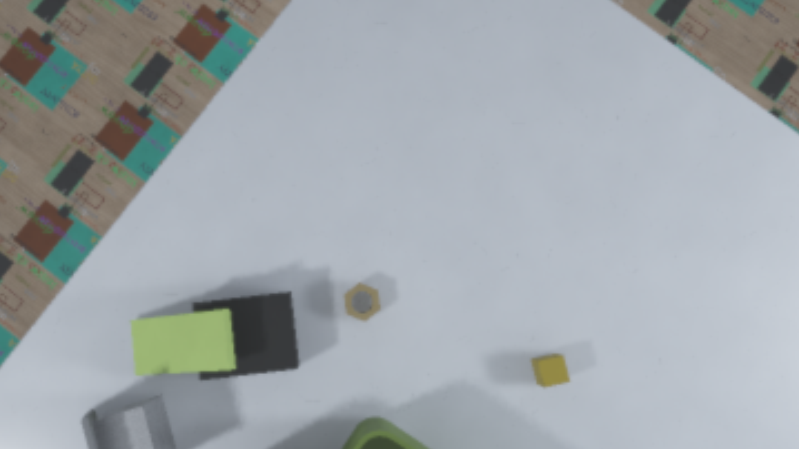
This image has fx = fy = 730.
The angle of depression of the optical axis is 82°.
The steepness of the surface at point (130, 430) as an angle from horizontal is 0°.
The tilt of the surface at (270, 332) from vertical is 90°.
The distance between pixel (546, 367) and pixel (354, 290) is 19 cm.
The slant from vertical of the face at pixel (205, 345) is 58°.
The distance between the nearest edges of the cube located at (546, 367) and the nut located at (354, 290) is 15 cm.
